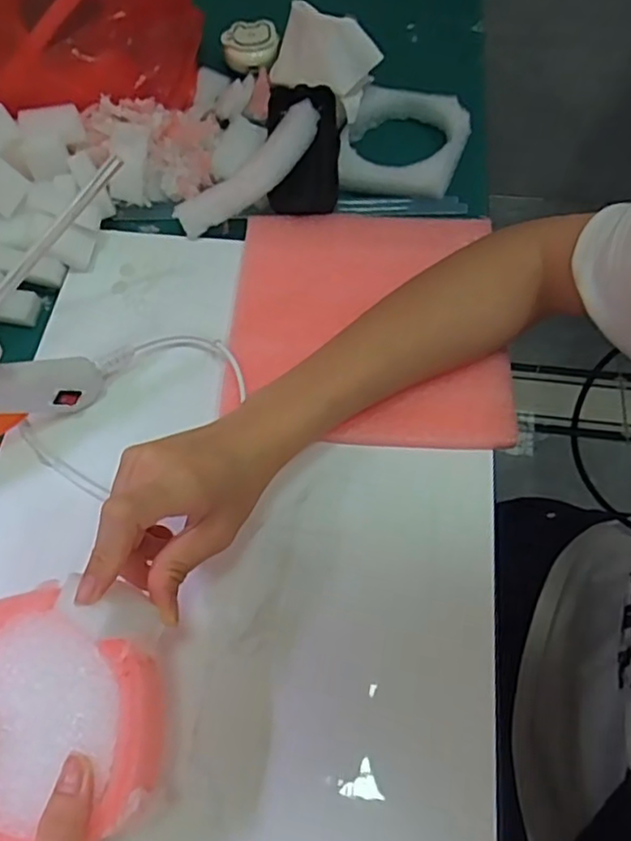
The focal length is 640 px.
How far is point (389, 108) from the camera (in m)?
0.483
